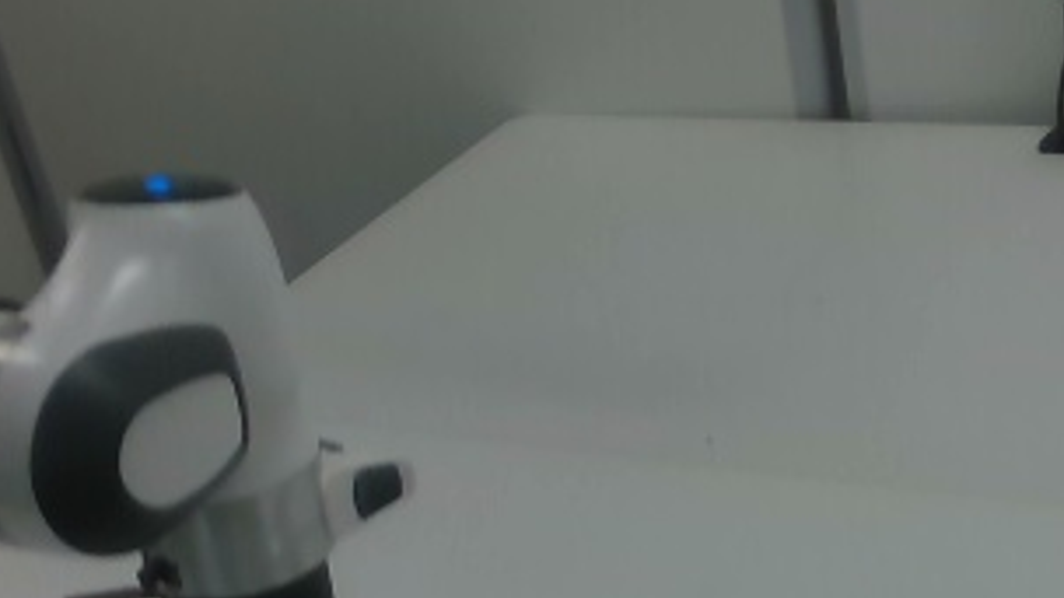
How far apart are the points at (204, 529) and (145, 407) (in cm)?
10.7
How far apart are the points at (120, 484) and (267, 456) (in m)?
0.106
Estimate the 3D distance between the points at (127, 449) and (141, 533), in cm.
4.0
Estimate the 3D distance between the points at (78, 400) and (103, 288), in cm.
5.7
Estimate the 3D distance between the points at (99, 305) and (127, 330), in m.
0.014
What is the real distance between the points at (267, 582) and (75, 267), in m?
0.165
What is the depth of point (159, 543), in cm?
92.7
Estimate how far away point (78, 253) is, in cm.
85.2
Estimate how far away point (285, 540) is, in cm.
93.3
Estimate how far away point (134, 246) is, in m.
0.850
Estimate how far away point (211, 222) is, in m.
0.866
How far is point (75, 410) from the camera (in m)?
0.807
